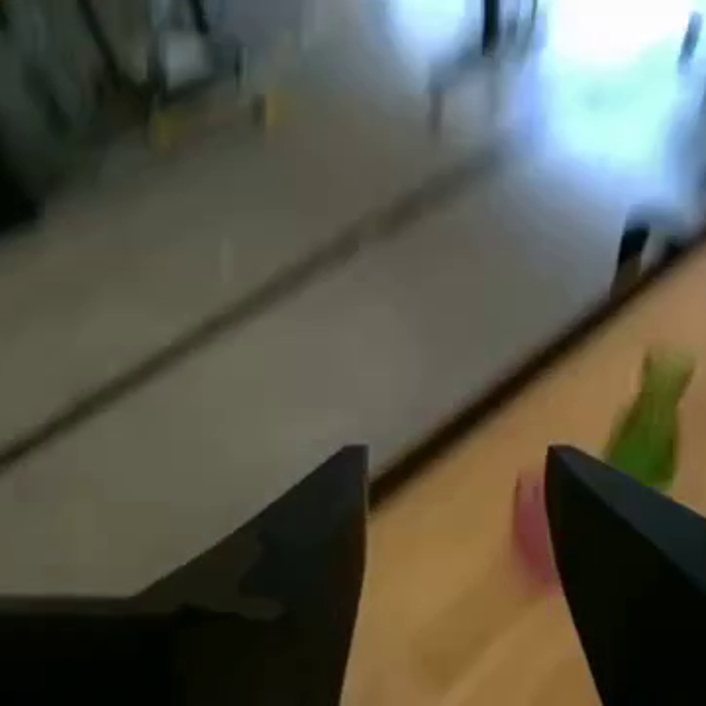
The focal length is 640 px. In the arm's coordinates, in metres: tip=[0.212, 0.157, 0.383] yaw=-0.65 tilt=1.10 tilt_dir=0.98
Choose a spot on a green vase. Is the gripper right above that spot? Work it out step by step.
Green vase: pixel (640, 444)
Spot straight below the gripper: below the picture
Offset right in the picture: about 0.148 m
Offset up in the picture: about 0.237 m
Picture right, in the arm's axes = (cos(yaw), sin(yaw)) = (cos(-0.65), sin(-0.65)) = (0.796, -0.605)
Picture up, in the arm's axes = (-sin(yaw), cos(yaw)) = (0.605, 0.796)
Move = offset right * picture right + offset up * picture up = 0.148 * (0.796, -0.605) + 0.237 * (0.605, 0.796) = (0.261, 0.099) m
Target = tip + move = (0.212, 0.157) + (0.261, 0.099) = (0.473, 0.256) m
Length of the move = sqrt(0.261^2 + 0.099^2) = 0.279 m
Lined up (within 0.02 m)? 0.279 >= 0.02, so no
